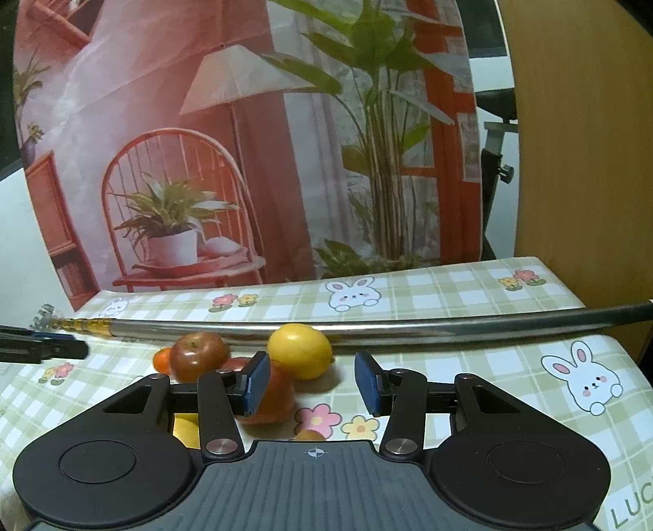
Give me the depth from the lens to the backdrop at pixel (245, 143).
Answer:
About 56.4 centimeters
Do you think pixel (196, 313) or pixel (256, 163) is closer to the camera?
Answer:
Pixel (196, 313)
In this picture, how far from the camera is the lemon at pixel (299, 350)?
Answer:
About 27.1 centimeters
